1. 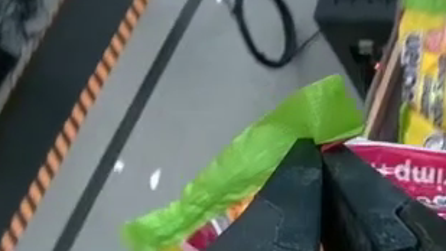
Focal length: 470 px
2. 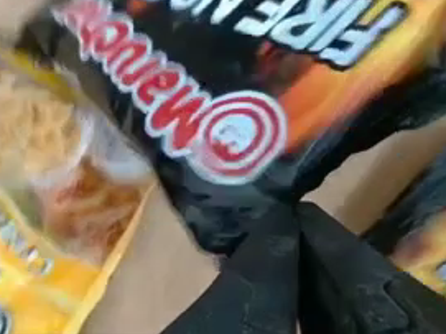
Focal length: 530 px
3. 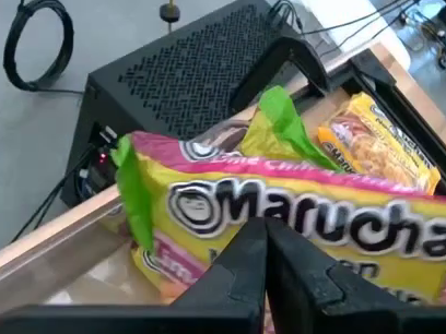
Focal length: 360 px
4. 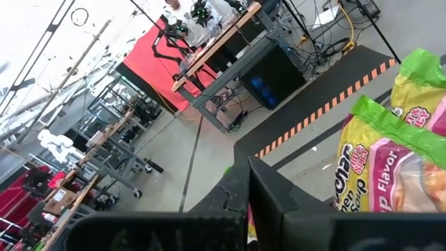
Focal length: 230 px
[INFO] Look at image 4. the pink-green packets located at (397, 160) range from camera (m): 0.12
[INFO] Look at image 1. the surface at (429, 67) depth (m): 0.31
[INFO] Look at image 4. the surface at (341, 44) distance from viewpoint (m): 2.18
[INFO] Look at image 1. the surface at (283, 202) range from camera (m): 0.07
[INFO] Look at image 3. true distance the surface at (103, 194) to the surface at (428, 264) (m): 0.17
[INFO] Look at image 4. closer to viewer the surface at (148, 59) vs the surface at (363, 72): surface at (363, 72)
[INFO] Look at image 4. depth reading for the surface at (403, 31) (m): 1.74
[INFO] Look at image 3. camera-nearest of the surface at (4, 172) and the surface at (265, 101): surface at (265, 101)
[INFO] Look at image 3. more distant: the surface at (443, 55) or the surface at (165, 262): surface at (443, 55)
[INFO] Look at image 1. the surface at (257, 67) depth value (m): 1.54
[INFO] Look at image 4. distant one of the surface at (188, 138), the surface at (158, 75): surface at (158, 75)
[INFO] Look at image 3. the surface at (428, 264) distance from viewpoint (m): 0.10
